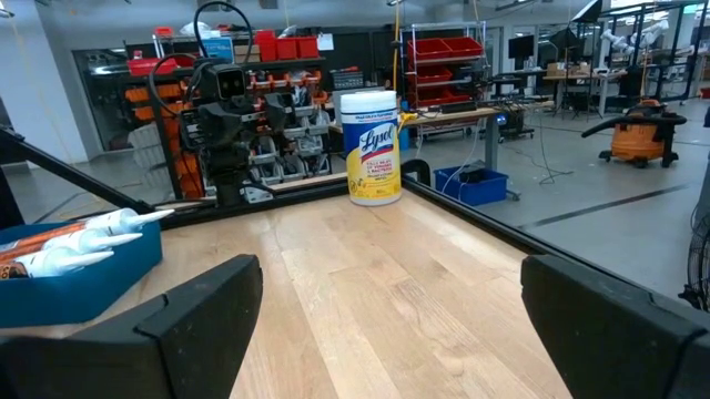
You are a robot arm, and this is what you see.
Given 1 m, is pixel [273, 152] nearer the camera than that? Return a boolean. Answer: False
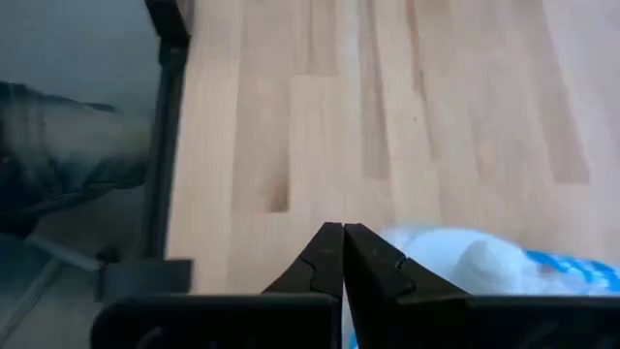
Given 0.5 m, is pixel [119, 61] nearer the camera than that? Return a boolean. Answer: False
